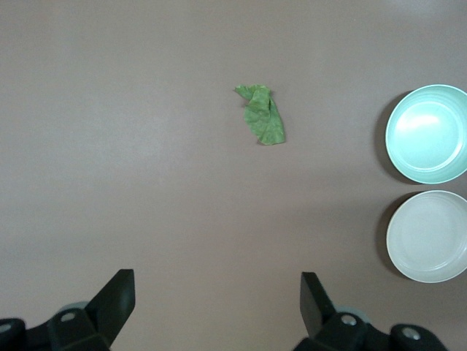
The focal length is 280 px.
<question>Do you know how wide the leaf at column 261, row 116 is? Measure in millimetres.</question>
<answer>68 mm</answer>
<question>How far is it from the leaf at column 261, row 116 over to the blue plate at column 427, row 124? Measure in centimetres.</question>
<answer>34.4 cm</answer>
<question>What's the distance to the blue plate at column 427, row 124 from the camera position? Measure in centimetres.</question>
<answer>58.0 cm</answer>
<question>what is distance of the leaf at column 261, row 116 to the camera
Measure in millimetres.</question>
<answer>579 mm</answer>
